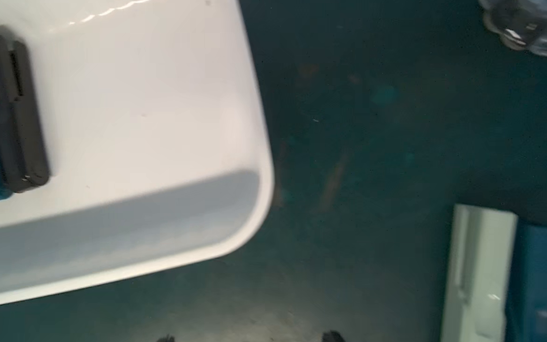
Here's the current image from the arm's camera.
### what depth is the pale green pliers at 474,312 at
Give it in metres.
0.237 metres

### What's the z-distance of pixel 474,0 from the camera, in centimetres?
29.4 centimetres

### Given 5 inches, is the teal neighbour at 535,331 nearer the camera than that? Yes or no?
No

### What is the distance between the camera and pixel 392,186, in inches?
11.1 inches

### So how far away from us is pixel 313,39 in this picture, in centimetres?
29.5 centimetres

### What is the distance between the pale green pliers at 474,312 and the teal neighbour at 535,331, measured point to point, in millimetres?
38 millimetres

